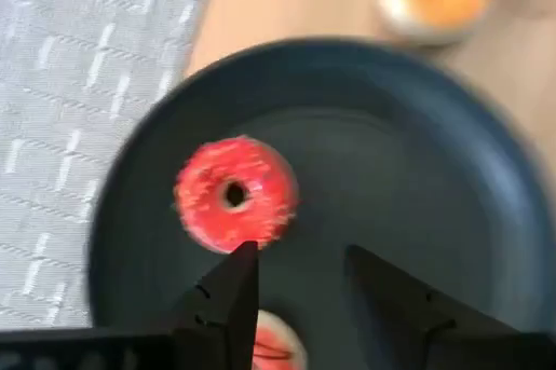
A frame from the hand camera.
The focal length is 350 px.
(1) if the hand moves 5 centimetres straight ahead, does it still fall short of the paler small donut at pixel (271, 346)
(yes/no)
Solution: no
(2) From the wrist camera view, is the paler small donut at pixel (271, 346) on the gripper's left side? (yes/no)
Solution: yes
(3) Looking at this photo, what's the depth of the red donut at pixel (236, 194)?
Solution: 16.8 centimetres
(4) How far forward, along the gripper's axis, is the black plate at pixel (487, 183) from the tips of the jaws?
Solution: 6.2 centimetres
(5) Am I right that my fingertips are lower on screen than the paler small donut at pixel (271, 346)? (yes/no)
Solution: no
